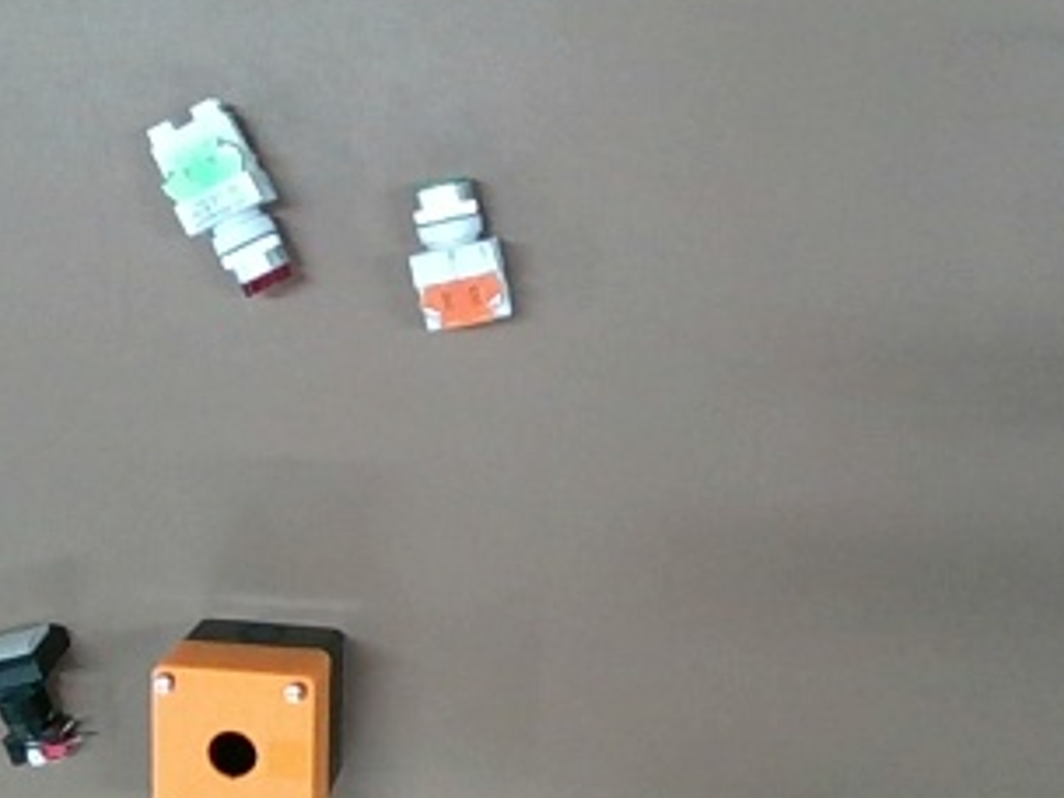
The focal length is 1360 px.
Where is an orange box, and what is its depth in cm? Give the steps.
Pixel: (246, 701)
Endpoints: (153, 725), (339, 733)
Span in pixels = sqrt((339 - 153)^2 + (733 - 725)^2) = 186 px
Physical span: about 8.0 cm
Distance = focal length * physical span / span in pixels = 1360 * 8.0 / 186 = 58.5 cm
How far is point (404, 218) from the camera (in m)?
0.607
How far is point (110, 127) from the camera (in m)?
0.607
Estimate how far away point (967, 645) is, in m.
0.628
